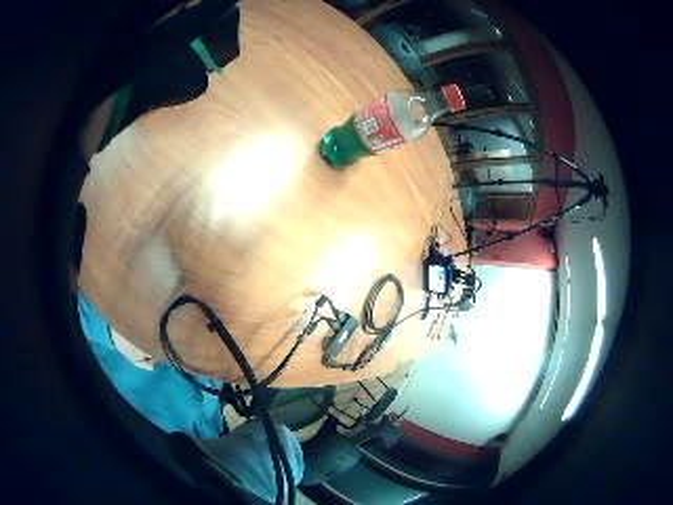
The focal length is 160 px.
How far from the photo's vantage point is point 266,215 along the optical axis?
0.195 metres

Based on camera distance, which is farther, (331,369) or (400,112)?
(331,369)

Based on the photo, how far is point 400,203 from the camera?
0.424 meters

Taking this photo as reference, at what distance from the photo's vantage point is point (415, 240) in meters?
0.473

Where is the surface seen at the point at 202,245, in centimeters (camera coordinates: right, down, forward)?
(-15.8, 0.2, 14.4)

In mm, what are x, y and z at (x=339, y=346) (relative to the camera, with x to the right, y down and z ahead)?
(-4, 196, 269)

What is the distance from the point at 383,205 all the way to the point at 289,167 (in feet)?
0.787

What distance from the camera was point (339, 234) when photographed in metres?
0.284

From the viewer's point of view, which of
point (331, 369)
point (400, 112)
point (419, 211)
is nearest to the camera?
point (400, 112)

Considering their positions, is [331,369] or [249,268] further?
[331,369]

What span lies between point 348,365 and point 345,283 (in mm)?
200

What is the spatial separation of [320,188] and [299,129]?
0.350ft

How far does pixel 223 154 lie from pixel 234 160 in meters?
0.016

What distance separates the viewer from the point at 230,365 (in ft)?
0.510

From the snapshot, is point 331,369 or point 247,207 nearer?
point 247,207

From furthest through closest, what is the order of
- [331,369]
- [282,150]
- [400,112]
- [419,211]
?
[419,211], [331,369], [282,150], [400,112]

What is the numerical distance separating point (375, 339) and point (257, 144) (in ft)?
1.565

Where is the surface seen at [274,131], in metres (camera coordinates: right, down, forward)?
(-0.099, -0.166, 0.192)

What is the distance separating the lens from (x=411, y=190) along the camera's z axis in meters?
0.469

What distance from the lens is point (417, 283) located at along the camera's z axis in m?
0.498

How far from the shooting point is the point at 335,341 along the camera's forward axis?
0.875 feet

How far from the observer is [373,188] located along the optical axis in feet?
1.141

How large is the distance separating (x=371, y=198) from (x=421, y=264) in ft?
1.040
